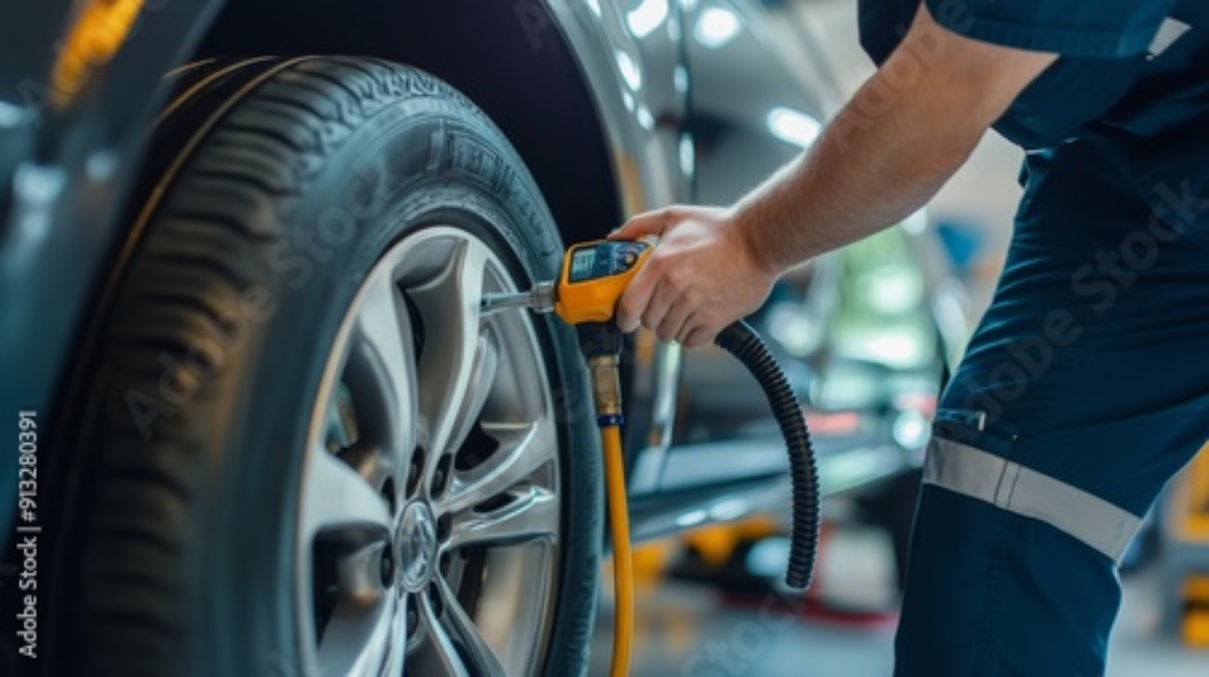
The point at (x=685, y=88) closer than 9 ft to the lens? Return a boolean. true
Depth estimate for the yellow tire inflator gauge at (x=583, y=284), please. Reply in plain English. The yellow tire inflator gauge at (x=583, y=284) is at a depth of 4.4 ft.
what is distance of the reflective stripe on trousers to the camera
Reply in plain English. From the viewpoint of this photo, the reflective stripe on trousers is 4.6 ft away.
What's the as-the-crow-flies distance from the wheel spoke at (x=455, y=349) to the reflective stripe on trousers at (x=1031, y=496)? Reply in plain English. The straight-line distance between the wheel spoke at (x=455, y=349) and the reflective stripe on trousers at (x=1031, y=496) is 1.4 ft.
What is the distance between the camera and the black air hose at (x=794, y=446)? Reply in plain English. As far as I can tell, the black air hose at (x=794, y=446) is 4.6 ft from the camera.
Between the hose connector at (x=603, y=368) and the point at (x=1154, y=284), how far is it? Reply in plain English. The Euclidean distance from the point at (x=1154, y=284) to the hose connector at (x=603, y=368) measures 1.3 ft.
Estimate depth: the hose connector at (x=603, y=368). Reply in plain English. The camera is separated from the hose connector at (x=603, y=368) by 4.6 ft.
